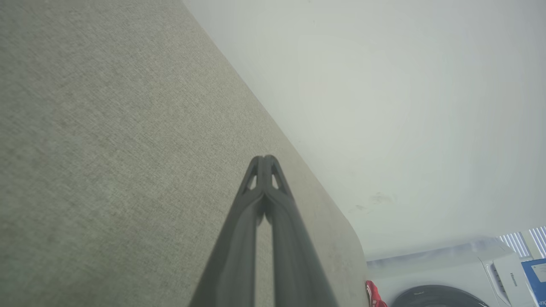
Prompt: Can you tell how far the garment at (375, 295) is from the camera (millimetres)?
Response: 512 mm

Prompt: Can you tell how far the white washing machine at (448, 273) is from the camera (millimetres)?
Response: 908 mm

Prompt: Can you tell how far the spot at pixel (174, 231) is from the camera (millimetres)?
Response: 170 mm

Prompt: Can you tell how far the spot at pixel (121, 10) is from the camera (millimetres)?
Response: 219 mm

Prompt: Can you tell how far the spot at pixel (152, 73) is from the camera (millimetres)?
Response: 217 mm

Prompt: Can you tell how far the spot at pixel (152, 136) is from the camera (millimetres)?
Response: 187 mm

